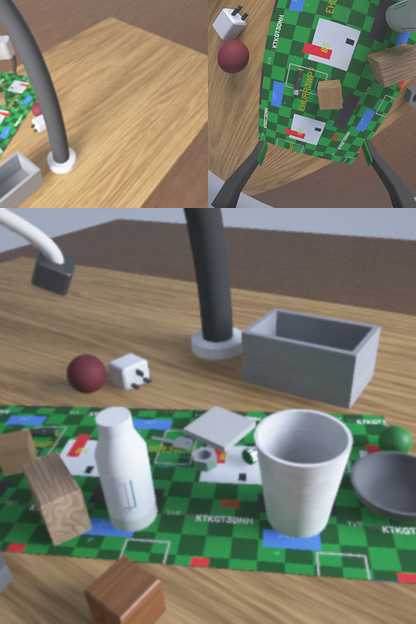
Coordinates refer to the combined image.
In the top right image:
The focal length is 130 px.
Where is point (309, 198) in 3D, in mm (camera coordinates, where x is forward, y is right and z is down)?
(2235, -63, 1992)

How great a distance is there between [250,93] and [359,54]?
0.216 meters

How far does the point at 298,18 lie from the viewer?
16.6 cm

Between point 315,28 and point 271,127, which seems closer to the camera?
point 315,28

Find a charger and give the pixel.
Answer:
[230,23]

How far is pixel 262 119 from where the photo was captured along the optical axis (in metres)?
0.268

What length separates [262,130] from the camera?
11.20 inches

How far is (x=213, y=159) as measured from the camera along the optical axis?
17.47 inches

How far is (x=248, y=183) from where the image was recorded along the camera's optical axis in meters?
0.492

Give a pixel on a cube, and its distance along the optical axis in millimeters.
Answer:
[329,94], 184 millimeters

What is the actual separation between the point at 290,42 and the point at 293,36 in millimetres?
13

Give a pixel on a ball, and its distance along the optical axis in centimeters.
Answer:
(233,56), 15.7 centimeters

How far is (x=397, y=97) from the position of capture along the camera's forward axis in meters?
0.206

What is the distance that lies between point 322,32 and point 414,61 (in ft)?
0.451

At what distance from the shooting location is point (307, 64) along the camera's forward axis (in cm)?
20.1

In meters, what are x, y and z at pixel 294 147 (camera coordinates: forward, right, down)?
(0.298, -0.042, 0.105)

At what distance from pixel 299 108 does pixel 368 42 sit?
166 mm

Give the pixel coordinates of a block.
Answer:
(397, 64)

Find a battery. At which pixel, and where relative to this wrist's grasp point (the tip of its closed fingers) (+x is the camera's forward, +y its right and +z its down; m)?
(298, 81), offset (0.073, -0.025, -0.081)

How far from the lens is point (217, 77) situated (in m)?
0.233
